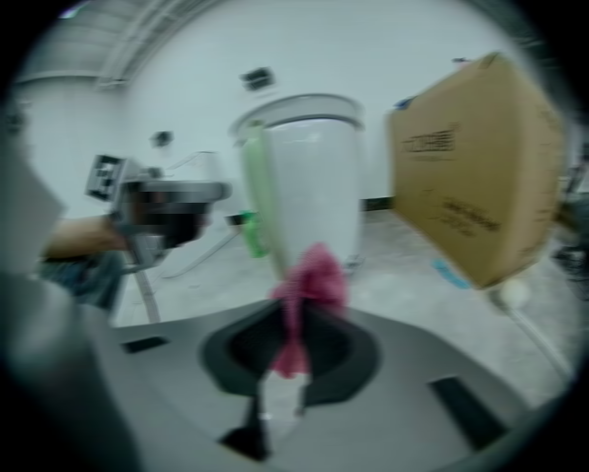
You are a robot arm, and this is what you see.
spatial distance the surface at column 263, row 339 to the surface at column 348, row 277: 0.430 m
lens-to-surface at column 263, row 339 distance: 0.071 m
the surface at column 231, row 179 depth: 1.039 m
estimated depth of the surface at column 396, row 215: 0.794 m
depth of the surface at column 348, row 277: 0.444 m
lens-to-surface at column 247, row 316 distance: 0.072 m
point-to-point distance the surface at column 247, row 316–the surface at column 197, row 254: 0.883 m
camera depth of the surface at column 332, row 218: 0.282 m
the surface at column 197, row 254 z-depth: 0.739 m
